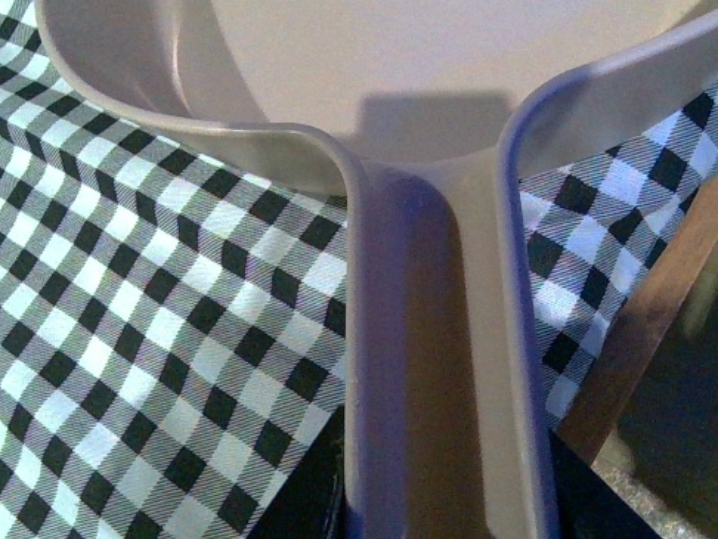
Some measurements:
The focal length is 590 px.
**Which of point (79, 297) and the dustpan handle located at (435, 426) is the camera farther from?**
point (79, 297)

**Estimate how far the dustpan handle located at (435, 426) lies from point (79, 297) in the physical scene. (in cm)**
approximately 15.4 cm

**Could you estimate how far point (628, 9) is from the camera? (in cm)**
approximately 16.6 cm

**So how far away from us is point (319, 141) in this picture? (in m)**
approximately 0.105 m

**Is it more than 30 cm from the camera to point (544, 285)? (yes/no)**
no

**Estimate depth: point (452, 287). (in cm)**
approximately 10.3 cm

